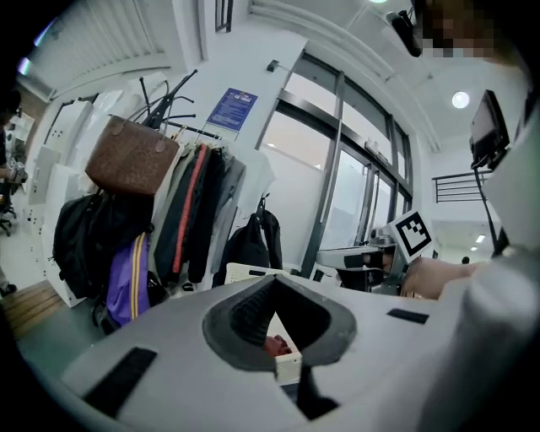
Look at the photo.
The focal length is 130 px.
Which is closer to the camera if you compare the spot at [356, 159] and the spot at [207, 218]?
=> the spot at [207, 218]
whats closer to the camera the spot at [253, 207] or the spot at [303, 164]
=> the spot at [253, 207]
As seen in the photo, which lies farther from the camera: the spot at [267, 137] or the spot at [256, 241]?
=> the spot at [267, 137]
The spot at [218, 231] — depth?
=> 64.3 centimetres
